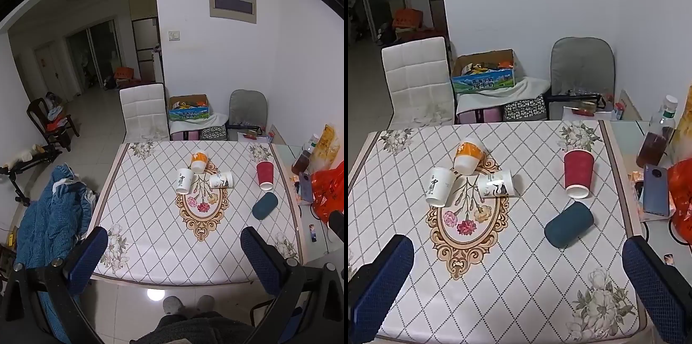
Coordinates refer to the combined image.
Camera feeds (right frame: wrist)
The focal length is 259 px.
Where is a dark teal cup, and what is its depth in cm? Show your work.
Position in the image: (569, 224)
Edges: (549, 243), (589, 209)
Apparent span = sqrt((589 - 549)^2 + (243 - 209)^2) = 52 px
Real span ≈ 11.8 cm
Distance = focal length * real span / apparent span = 259 * 11.8 / 52 = 58.8 cm
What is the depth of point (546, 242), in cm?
57.8
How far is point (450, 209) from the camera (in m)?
0.647
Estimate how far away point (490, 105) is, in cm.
135.0
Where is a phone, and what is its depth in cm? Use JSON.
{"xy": [655, 189], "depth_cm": 58.7}
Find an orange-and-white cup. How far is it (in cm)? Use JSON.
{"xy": [468, 157], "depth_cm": 69.7}
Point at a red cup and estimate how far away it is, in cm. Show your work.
Position in the image: (577, 172)
Edges: (564, 174), (593, 174)
Apparent span = 593 - 564 = 29 px
Real span ≈ 7.5 cm
Distance = focal length * real span / apparent span = 259 * 7.5 / 29 = 67.0 cm
